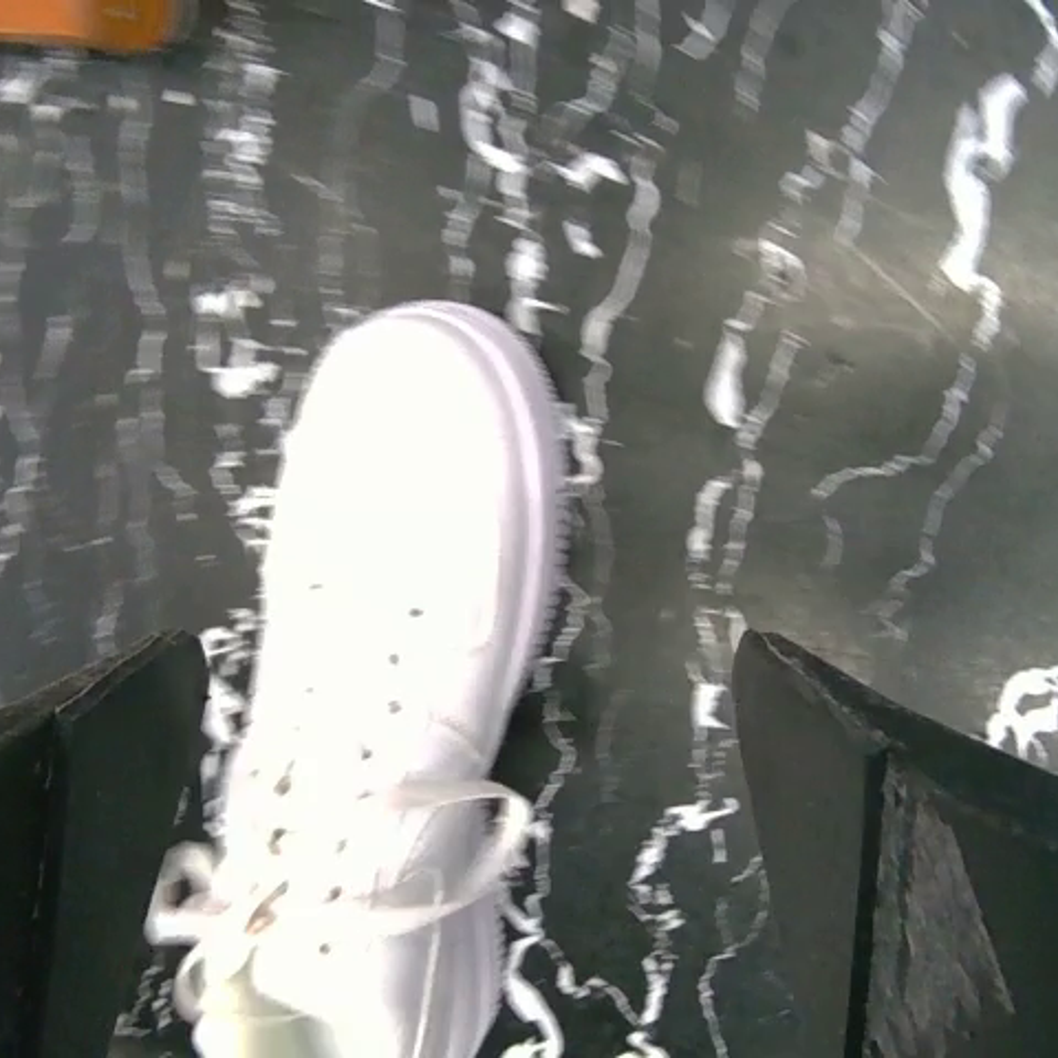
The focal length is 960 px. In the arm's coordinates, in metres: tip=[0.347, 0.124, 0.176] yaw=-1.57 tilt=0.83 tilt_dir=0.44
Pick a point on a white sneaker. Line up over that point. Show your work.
White sneaker: pixel (333, 920)
Where the gripper would land: (704, 524)
Gap right in the picture: about -0.074 m
Gap up in the picture: about -0.097 m
Picture right, in the arm's axes = (cos(yaw), sin(yaw)) = (cos(-1.57), sin(-1.57)) = (0.001, -1.000)
Picture up, in the arm's axes = (-sin(yaw), cos(yaw)) = (1.000, 0.001)
Move = gap right * picture right + gap up * picture up = -0.074 * (0.001, -1.000) + (-0.097) * (1.000, 0.001) = (-0.097, 0.074) m
Target = tip + move = (0.347, 0.124) + (-0.097, 0.074) = (0.250, 0.198) m
Length of the move = sqrt((-0.097)^2 + 0.074^2) = 0.122 m
Already lined up (within 0.02 m)? 0.122 >= 0.02, so no
